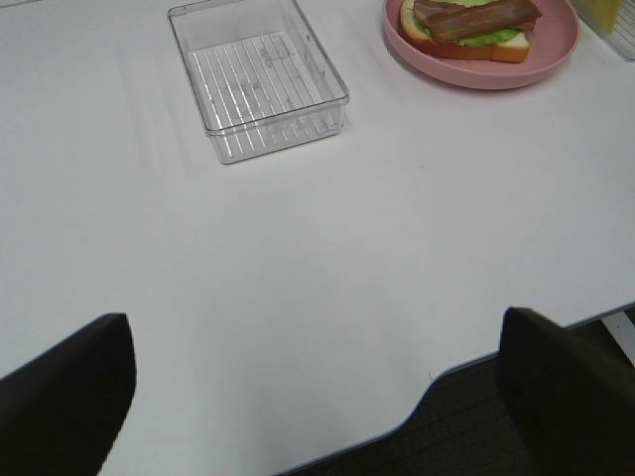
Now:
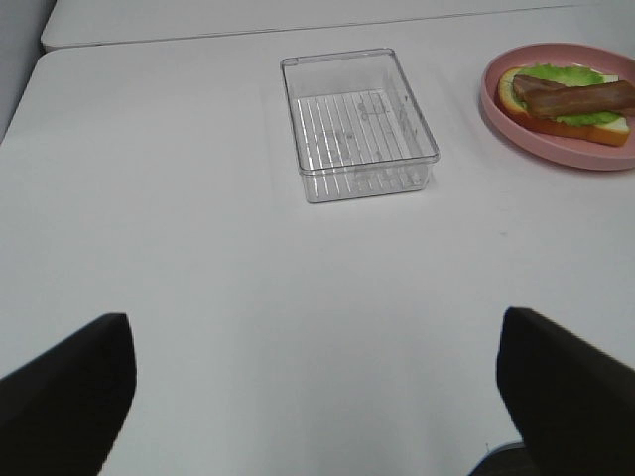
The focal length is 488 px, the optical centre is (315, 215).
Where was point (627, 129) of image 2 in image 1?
[527, 44]
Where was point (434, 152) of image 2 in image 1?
[344, 93]
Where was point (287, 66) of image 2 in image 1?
[175, 17]
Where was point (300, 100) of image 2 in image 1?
[196, 53]
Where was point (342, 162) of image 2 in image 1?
[252, 115]
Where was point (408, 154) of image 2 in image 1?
[319, 98]
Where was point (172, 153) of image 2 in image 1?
[61, 130]
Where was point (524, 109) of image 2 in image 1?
[427, 36]
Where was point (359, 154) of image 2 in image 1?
[269, 104]
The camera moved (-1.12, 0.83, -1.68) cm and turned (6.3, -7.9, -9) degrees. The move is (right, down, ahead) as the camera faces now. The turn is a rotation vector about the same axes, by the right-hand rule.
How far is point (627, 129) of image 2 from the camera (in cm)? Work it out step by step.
In image 1: (527, 44)
Lens distortion: small
Corrected for the turn = (527, 44) rotated by (-6.3, 7.9, 9) degrees = (627, 133)
Disparity in y = 133 - 129 = 4 px, too small to triangulate
Depth by eye ~ 51.2 cm
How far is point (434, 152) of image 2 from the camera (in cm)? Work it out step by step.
In image 1: (344, 93)
Lens distortion: small
Corrected for the turn = (344, 93) rotated by (-6.3, 7.9, 9) degrees = (426, 158)
Disparity in x = 426 - 434 = -8 px, too small to triangulate
Depth by eye ~ 46.5 cm
